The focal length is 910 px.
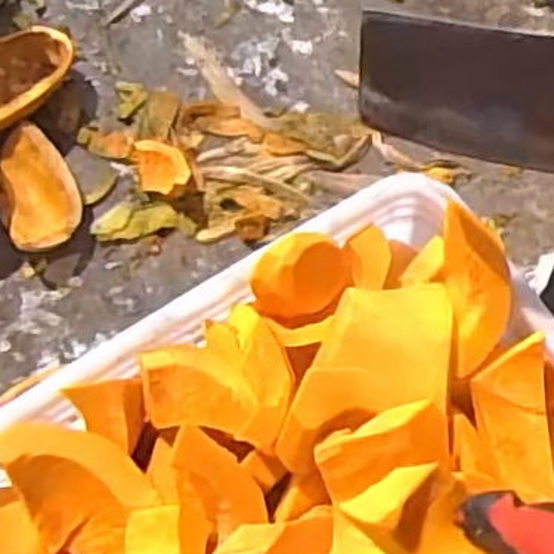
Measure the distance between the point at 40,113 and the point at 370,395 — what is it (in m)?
0.85

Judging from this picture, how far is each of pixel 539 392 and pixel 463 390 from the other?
46mm

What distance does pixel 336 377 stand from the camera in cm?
51.6

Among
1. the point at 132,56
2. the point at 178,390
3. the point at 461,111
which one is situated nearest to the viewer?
the point at 461,111

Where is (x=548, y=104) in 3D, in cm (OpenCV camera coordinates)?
(14.7, -9.3, 47.5)

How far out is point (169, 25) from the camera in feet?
4.19

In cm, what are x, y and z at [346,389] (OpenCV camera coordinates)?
(4.0, 6.3, 51.4)

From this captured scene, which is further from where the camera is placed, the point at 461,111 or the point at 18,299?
the point at 18,299

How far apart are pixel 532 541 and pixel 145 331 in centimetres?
30.3

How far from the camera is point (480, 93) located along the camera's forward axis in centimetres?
48.8

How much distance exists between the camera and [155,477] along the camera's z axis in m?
0.56

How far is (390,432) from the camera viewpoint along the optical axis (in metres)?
0.50

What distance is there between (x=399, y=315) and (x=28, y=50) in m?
0.85

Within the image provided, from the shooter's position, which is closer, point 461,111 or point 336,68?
point 461,111

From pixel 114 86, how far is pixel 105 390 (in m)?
0.76

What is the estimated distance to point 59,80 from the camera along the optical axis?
121.6cm

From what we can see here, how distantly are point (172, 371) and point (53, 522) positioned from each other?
0.358ft

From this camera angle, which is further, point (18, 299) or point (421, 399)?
point (18, 299)

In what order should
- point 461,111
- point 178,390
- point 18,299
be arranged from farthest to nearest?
point 18,299, point 178,390, point 461,111

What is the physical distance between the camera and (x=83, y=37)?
4.186 ft

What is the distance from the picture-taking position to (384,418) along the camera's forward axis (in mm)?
507

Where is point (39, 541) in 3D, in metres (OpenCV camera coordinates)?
(-0.138, 0.155, 0.561)

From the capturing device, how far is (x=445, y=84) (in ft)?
1.62
